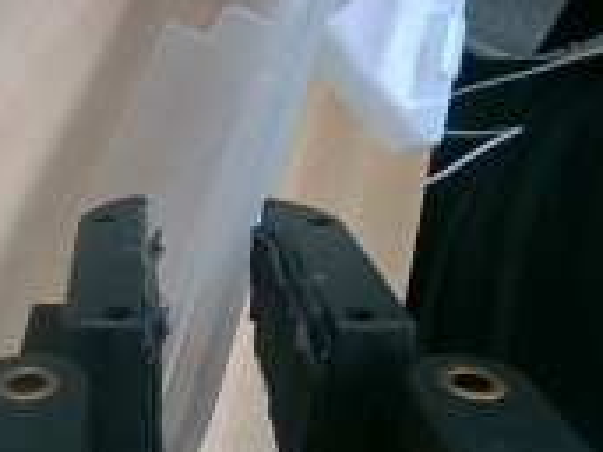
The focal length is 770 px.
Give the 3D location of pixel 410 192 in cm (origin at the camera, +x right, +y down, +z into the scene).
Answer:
(3.5, -1.1, 27.2)

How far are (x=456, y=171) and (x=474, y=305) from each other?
0.220 ft

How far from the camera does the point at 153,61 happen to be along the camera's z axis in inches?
9.69

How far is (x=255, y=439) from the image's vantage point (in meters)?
0.201

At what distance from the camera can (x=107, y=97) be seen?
231 mm

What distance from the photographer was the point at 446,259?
11.80 inches

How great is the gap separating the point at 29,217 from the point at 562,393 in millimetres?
173

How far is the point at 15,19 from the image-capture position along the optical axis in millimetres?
229

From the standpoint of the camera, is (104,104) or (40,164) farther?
(104,104)

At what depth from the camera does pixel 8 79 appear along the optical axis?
21.7cm

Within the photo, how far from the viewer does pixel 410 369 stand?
0.080m

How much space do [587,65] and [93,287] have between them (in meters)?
0.319

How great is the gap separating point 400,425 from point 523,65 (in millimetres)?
330

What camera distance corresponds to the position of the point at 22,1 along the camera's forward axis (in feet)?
0.764

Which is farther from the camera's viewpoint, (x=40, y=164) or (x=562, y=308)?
(x=562, y=308)

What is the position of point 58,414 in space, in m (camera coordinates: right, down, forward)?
(-0.023, 0.018, 0.068)

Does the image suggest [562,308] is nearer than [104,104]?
No
